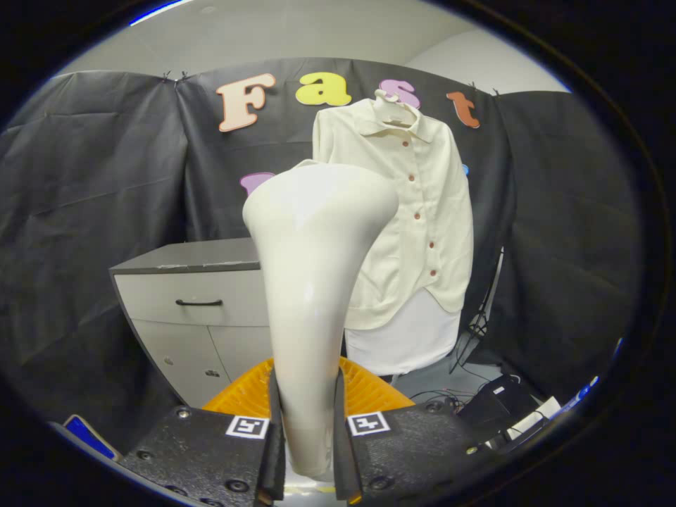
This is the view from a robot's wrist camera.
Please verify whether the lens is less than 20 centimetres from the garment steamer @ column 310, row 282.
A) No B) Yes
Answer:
B
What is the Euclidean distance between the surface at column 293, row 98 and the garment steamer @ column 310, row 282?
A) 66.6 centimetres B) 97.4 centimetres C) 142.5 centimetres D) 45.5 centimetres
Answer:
B
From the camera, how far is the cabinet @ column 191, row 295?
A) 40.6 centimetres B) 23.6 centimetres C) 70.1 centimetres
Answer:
A
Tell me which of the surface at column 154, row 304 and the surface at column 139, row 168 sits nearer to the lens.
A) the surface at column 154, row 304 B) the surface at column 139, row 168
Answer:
A
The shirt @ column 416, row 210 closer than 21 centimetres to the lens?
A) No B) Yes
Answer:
A
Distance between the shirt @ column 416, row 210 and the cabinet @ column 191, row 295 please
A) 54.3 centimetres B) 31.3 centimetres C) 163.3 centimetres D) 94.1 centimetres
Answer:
A
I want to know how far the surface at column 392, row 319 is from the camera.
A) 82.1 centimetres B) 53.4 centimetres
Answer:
B
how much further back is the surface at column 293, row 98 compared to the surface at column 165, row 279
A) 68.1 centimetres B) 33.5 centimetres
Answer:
B
